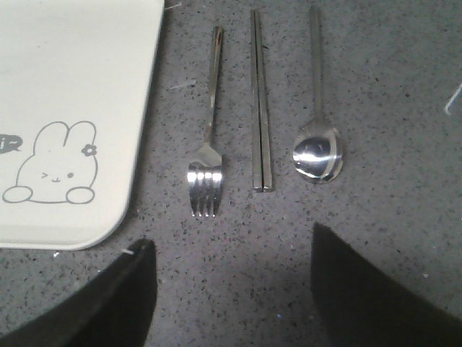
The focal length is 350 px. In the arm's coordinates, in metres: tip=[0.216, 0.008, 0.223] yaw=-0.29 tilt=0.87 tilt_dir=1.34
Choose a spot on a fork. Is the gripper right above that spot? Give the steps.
Fork: at (208, 149)
Spot straight below the gripper: (251, 311)
Error right in the picture ~ -0.028 m
Error up in the picture ~ 0.115 m
Picture right, in the arm's axes = (cos(yaw), sin(yaw)) = (cos(-0.29), sin(-0.29)) = (0.958, -0.286)
Picture up, in the arm's axes = (-sin(yaw), cos(yaw)) = (0.286, 0.958)
Move = error right * picture right + error up * picture up = -0.028 * (0.958, -0.286) + 0.115 * (0.286, 0.958) = (0.006, 0.118) m
Target = tip + move = (0.216, 0.008) + (0.006, 0.118) = (0.222, 0.126) m
Distance to move = sqrt(0.006**2 + 0.118**2) = 0.118 m
Lined up (within 0.02 m)? 0.118 >= 0.02, so no
